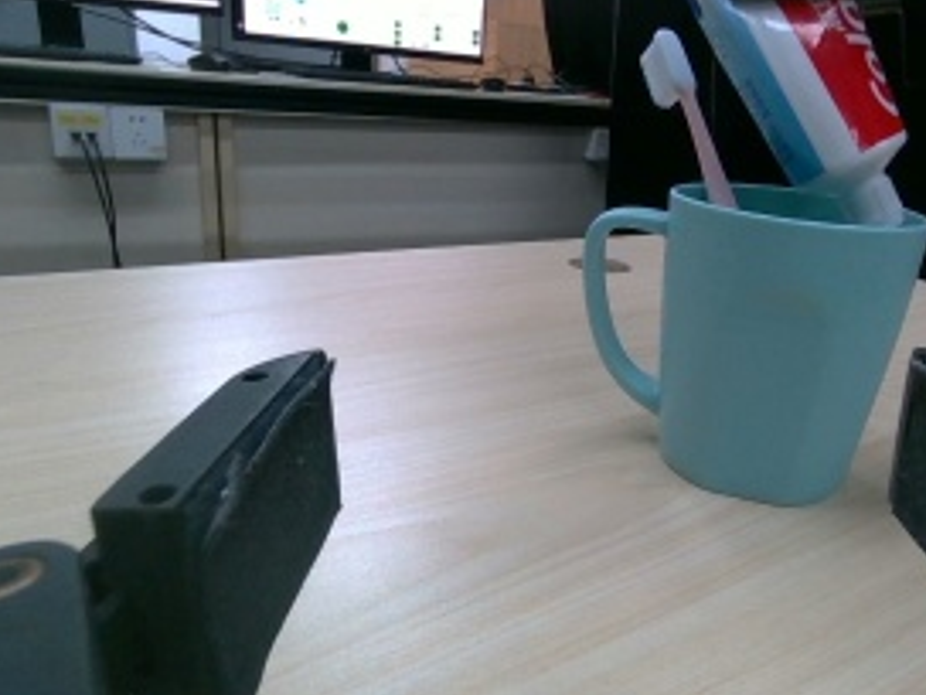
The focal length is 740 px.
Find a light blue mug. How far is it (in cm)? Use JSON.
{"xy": [788, 281], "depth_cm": 22.5}
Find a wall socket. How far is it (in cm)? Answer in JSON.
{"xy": [127, 127], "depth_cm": 123.1}
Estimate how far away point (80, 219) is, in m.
1.243
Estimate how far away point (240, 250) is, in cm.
144.4
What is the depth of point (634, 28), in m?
1.370
